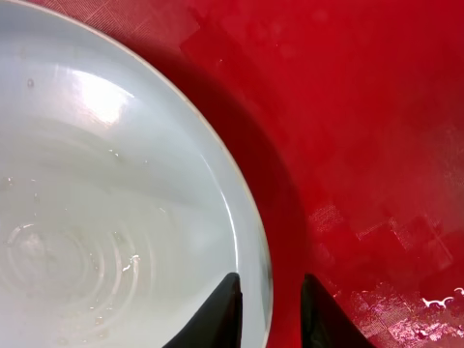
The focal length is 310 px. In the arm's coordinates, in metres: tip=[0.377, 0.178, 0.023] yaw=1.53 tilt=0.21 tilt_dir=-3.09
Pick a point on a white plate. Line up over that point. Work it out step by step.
White plate: at (113, 225)
Spot straight below the gripper: (272, 248)
Error right in the picture: about -0.061 m
Error up in the picture: about 0.008 m
Picture right, in the arm's axes = (cos(yaw), sin(yaw)) = (cos(1.53), sin(1.53)) = (0.041, 0.999)
Picture up, in the arm's axes = (-sin(yaw), cos(yaw)) = (-0.999, 0.041)
Move = error right * picture right + error up * picture up = -0.061 * (0.041, 0.999) + 0.008 * (-0.999, 0.041) = (-0.010, -0.061) m
New position = tip + move = (0.377, 0.178) + (-0.010, -0.061) = (0.367, 0.117) m
Distance to move = sqrt((-0.010)^2 + (-0.061)^2) = 0.062 m
Already lined up (within 0.02 m)? 0.062 >= 0.02, so no
